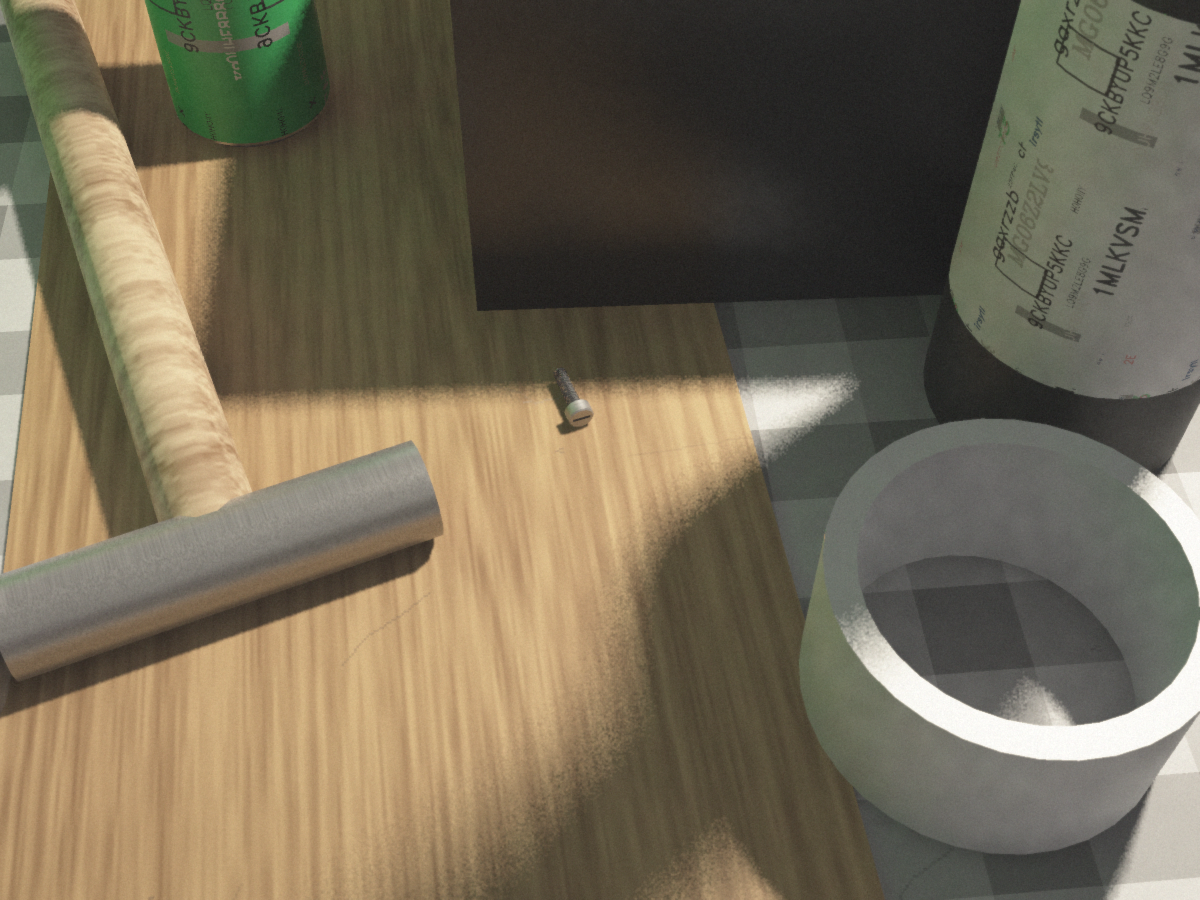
[request] Next, the distance between the bolt near (575, 406) and the hammer near (170, 415). (in centimeters) Tell me briefly.
[reply] Approximately 11.0 cm.
[request] If you stretched a string from pixel (196, 70) straight to pixel (994, 285), how long would it be? (in centimeters) Tell me briefly.
[reply] Best guess: 26.0 cm.
[request] Between pixel (44, 657) and pixel (275, 368), how far is it? (in centimeters) Tell me briefly.
[reply] Around 11.4 cm, point to point.
